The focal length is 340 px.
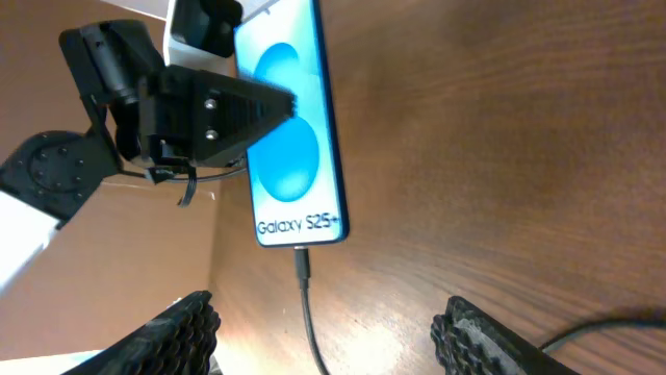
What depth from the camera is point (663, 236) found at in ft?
0.554

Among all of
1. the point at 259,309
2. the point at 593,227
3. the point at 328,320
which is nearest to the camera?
the point at 593,227

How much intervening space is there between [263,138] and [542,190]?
0.610 feet

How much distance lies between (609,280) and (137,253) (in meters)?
0.889

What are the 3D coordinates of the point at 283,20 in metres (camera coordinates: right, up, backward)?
(-0.029, 0.103, -0.209)

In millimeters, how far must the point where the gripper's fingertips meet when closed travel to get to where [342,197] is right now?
103

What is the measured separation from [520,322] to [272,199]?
0.184 m

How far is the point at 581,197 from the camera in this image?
0.656 ft

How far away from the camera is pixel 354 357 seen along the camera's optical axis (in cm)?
36.3

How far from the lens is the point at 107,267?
782 mm

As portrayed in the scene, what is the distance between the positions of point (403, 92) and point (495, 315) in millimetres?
218

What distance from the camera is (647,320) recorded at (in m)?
0.171

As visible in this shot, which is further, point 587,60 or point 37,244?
point 37,244

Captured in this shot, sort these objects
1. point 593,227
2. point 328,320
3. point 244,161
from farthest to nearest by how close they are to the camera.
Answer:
point 328,320 > point 244,161 > point 593,227

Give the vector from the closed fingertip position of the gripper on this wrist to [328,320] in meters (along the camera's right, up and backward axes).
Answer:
(-0.002, -0.129, -0.318)

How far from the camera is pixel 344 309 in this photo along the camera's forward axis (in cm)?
38.6

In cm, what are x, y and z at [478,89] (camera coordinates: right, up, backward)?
(11.8, 7.7, -26.8)

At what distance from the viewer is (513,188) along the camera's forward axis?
0.236 meters

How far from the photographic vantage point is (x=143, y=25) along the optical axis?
29.3 centimetres

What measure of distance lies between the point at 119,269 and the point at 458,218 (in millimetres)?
817

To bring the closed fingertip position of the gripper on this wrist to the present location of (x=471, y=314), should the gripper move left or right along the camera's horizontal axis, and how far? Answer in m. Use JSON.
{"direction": "right", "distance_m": 0.033}

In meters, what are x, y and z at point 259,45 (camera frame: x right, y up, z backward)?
(-0.046, 0.093, -0.223)

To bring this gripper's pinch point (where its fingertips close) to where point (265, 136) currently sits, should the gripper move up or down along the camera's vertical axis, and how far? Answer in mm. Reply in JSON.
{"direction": "up", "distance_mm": 67}

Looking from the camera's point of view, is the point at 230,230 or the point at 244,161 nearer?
the point at 244,161

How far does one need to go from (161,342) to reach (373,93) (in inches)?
13.93

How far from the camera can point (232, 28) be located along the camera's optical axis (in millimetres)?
266

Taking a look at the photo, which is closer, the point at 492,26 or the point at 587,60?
the point at 587,60
